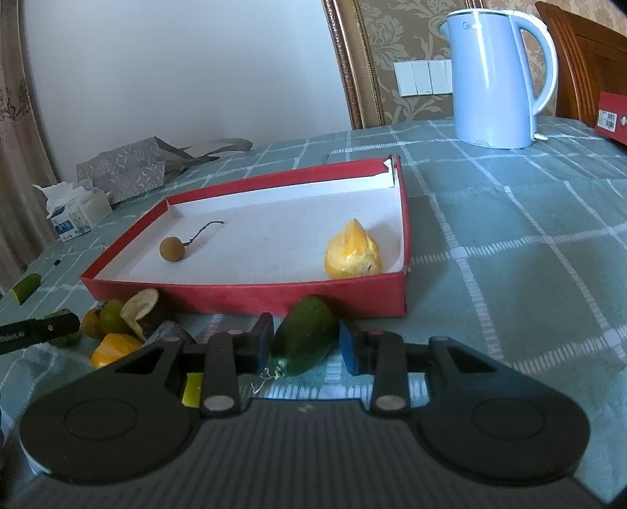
If you crop this photo from the bottom edge upward, is the green fruit at pixel (x=308, y=333) the last of the two to be cut away, compared with the blue kettle? Answer: no
Which edge of the image, left or right, should be trimmed inward to remove the blue kettle while keeping the green fruit at pixel (x=308, y=333)? Answer: right
In the camera's image, would moving the green fruit at pixel (x=308, y=333) straight to the right head it toward the blue kettle? Answer: yes
